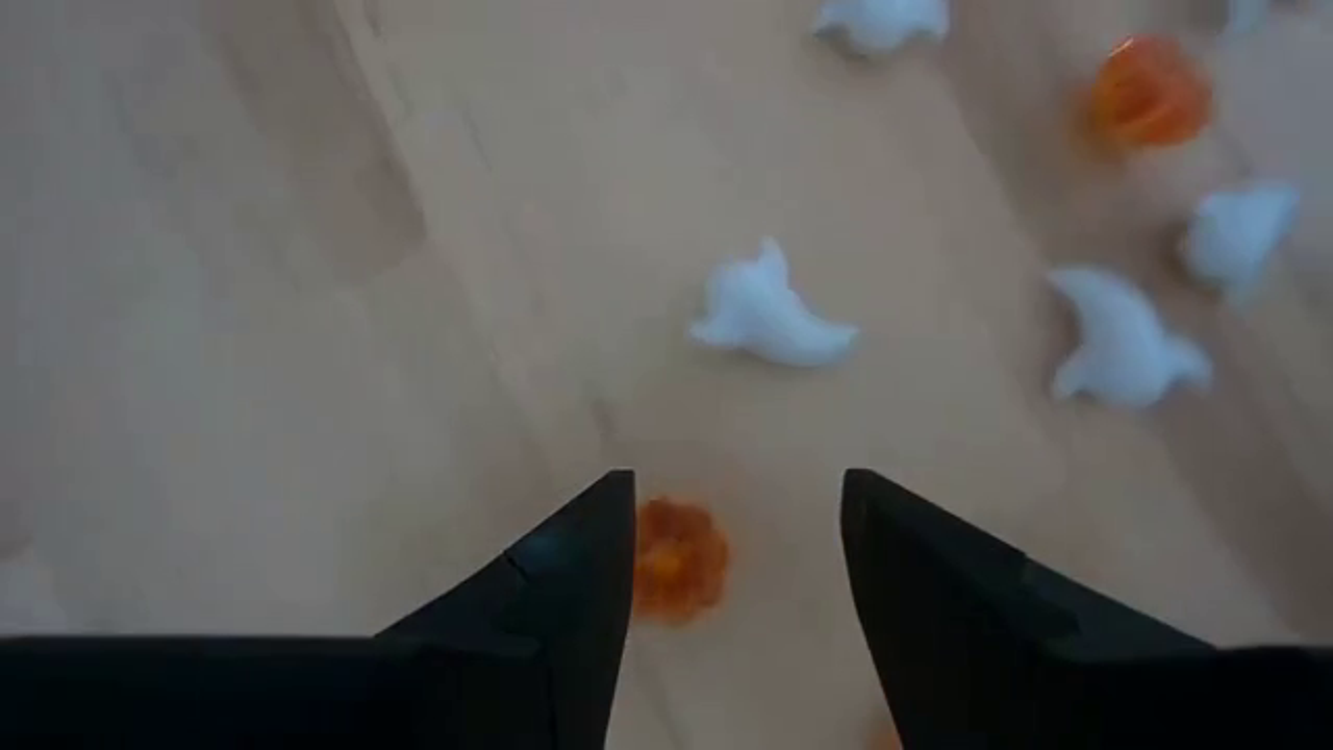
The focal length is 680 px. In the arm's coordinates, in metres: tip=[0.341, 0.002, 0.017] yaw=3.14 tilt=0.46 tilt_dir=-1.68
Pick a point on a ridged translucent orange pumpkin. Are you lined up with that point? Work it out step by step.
Ridged translucent orange pumpkin: pixel (1150, 90)
Going straight down, the gripper lands at: (720, 482)
Error right in the picture ≈ 0.092 m
Error up in the picture ≈ 0.082 m
Picture right, in the arm's axes = (cos(yaw), sin(yaw)) = (cos(3.14), sin(3.14)) = (-1.000, 0.002)
Picture up, in the arm's axes = (-sin(yaw), cos(yaw)) = (-0.002, -1.000)
Move = error right × picture right + error up × picture up = 0.092 × (-1.000, 0.002) + 0.082 × (-0.002, -1.000) = (-0.092, -0.082) m
Target = tip + move = (0.341, 0.002) + (-0.092, -0.082) = (0.249, -0.080) m
Length of the move = √((-0.092)² + (-0.082)²) = 0.123 m
Lined up (within 0.02 m)? 0.123 ≥ 0.02, so no
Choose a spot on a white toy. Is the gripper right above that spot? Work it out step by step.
White toy: pixel (761, 321)
Going straight down, the gripper lands at: (720, 482)
Error right in the picture ≈ 0.009 m
Error up in the picture ≈ 0.033 m
Picture right, in the arm's axes = (cos(yaw), sin(yaw)) = (cos(3.14), sin(3.14)) = (-1.000, 0.002)
Picture up, in the arm's axes = (-sin(yaw), cos(yaw)) = (-0.002, -1.000)
Move = error right × picture right + error up × picture up = 0.009 × (-1.000, 0.002) + 0.033 × (-0.002, -1.000) = (-0.009, -0.033) m
Target = tip + move = (0.341, 0.002) + (-0.009, -0.033) = (0.332, -0.031) m
Length of the move = √((-0.009)² + (-0.033)²) = 0.034 m
Lined up (within 0.02 m)? 0.034 ≥ 0.02, so no
